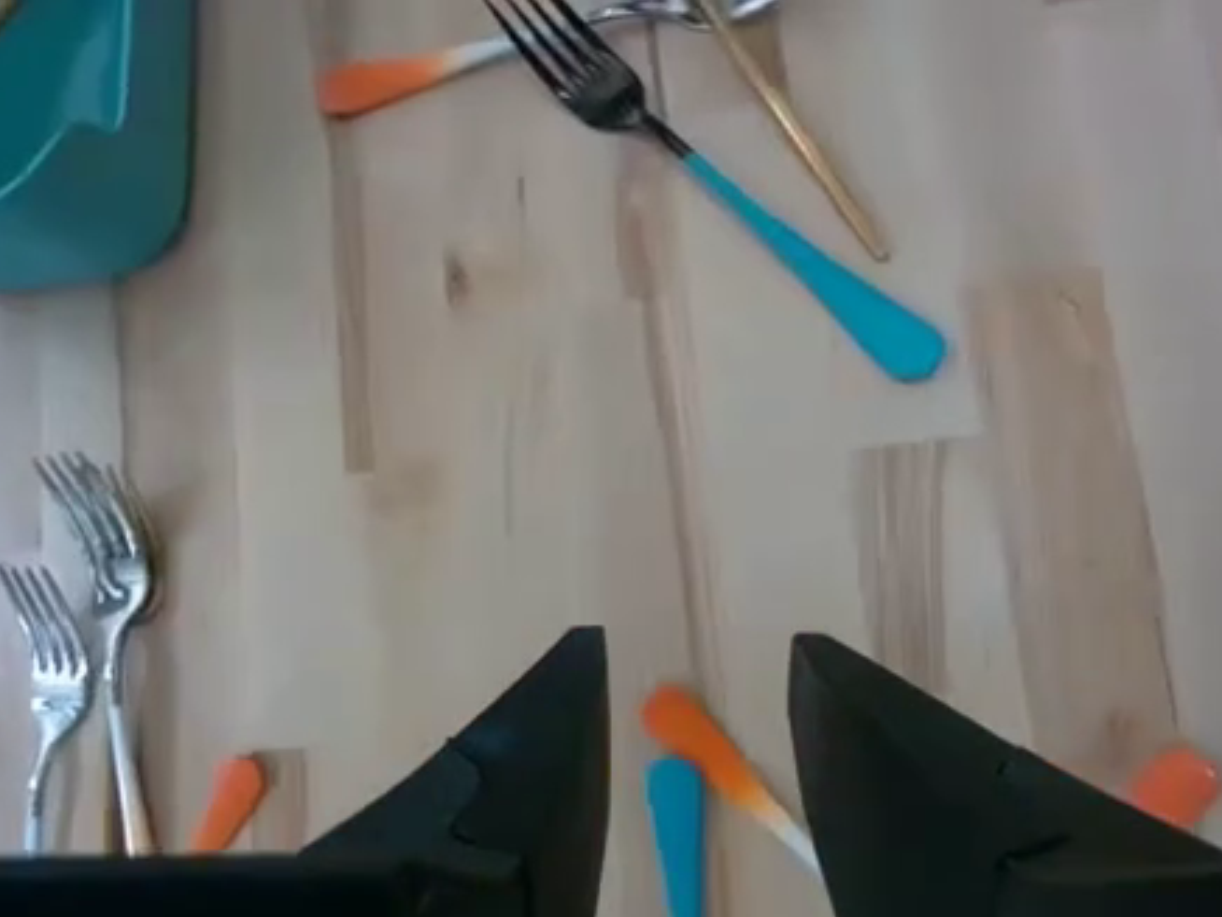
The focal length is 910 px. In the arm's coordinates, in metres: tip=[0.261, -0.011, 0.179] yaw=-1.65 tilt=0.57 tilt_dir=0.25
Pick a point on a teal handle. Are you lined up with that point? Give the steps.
Teal handle: pixel (895, 335)
Going straight down, the gripper lands at: (774, 676)
Error right in the picture ≈ 0.044 m
Error up in the picture ≈ 0.109 m
Picture right, in the arm's axes = (cos(yaw), sin(yaw)) = (cos(-1.65), sin(-1.65)) = (-0.079, -0.997)
Picture up, in the arm's axes = (-sin(yaw), cos(yaw)) = (0.997, -0.079)
Move = error right × picture right + error up × picture up = 0.044 × (-0.079, -0.997) + 0.109 × (0.997, -0.079) = (0.105, -0.052) m
Goal = tip + move = (0.261, -0.011) + (0.105, -0.052) = (0.366, -0.063) m
Length of the move = √(0.105² + (-0.052)²) = 0.117 m
Lined up (within 0.02 m)? 0.117 ≥ 0.02, so no
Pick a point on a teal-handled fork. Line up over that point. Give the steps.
Teal-handled fork: pixel (570, 57)
Going straight down, the gripper lands at: (774, 676)
Error right in the picture ≈ -0.065 m
Error up in the picture ≈ 0.225 m
Picture right, in the arm's axes = (cos(yaw), sin(yaw)) = (cos(-1.65), sin(-1.65)) = (-0.079, -0.997)
Picture up, in the arm's axes = (-sin(yaw), cos(yaw)) = (0.997, -0.079)
Move = error right × picture right + error up × picture up = -0.065 × (-0.079, -0.997) + 0.225 × (0.997, -0.079) = (0.229, 0.047) m
Goal = tip + move = (0.261, -0.011) + (0.229, 0.047) = (0.490, 0.036) m
Length of the move = √(0.229² + 0.047²) = 0.234 m
Lined up before moving (within 0.02 m)? 0.234 ≥ 0.02, so no
